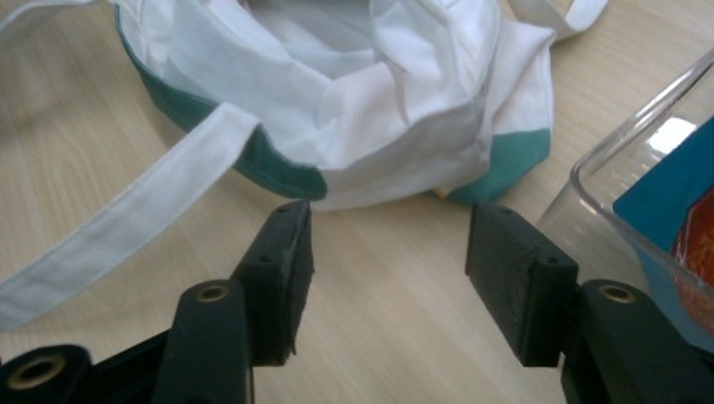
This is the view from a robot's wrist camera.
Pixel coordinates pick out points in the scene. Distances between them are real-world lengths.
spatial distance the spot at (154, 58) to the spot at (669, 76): 14.4 inches
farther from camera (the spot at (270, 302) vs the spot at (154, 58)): the spot at (154, 58)
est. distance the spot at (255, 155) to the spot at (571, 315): 5.9 inches
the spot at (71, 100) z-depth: 11.3 inches
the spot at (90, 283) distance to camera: 6.6 inches
